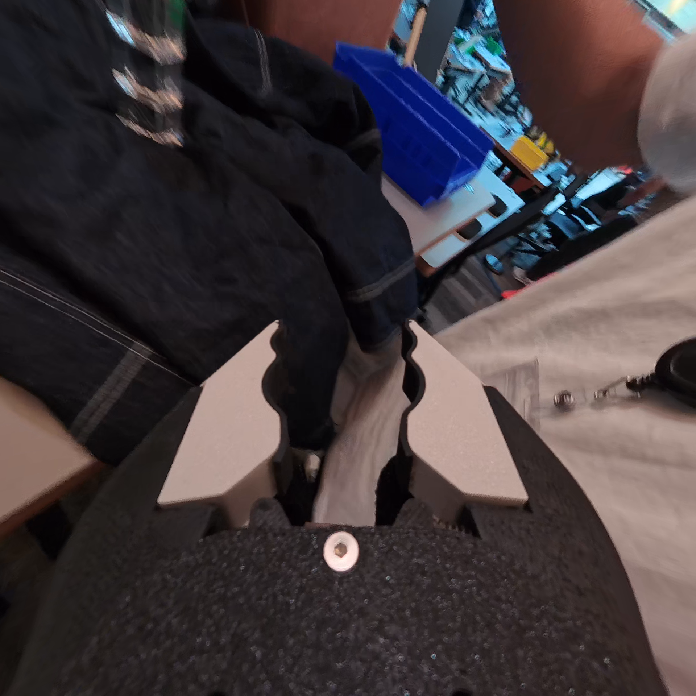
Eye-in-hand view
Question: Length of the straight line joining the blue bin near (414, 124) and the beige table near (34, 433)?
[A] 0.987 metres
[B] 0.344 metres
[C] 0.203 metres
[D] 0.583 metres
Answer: [D]

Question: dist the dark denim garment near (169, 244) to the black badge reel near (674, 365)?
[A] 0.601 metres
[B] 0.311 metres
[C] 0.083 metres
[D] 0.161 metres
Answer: [B]

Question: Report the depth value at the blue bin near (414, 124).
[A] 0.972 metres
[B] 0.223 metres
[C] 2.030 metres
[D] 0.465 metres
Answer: [D]

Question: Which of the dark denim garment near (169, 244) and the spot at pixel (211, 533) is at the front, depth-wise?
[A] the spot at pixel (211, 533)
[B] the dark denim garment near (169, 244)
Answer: [A]

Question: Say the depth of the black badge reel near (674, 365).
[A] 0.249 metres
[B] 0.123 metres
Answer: [B]

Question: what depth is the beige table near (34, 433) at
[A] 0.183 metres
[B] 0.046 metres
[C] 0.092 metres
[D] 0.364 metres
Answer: [A]

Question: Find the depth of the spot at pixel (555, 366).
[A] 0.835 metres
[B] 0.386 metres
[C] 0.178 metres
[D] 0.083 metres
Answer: [C]

